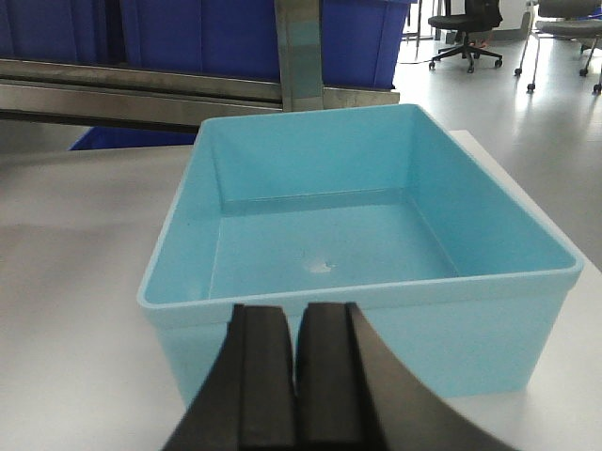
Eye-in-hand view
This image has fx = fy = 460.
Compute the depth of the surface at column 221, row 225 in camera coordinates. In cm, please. 50.8
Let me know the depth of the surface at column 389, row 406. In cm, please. 7.3
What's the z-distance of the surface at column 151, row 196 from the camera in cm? 57.4
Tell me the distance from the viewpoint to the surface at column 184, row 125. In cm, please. 74.9
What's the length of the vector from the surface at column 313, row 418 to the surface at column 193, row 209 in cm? 33.4
